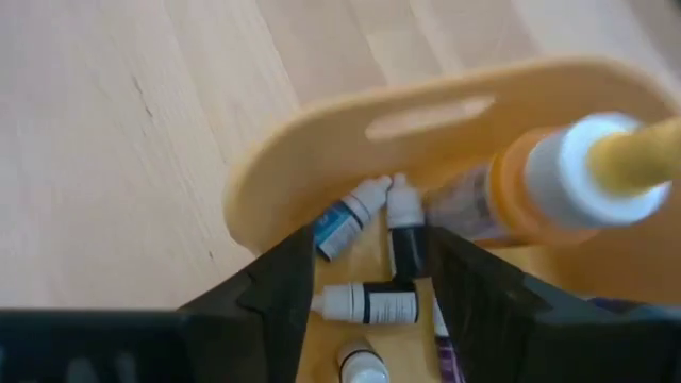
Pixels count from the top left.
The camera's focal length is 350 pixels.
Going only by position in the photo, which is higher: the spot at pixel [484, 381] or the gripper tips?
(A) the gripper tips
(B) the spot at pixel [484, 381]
(A)
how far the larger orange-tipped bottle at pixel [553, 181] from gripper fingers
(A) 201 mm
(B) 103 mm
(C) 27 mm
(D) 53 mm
(D)
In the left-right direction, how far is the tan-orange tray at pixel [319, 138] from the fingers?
left: 17 mm
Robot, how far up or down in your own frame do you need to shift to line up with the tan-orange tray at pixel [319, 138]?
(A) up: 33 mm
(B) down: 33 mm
(A)
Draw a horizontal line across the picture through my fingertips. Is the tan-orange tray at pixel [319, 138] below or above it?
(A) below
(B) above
(B)
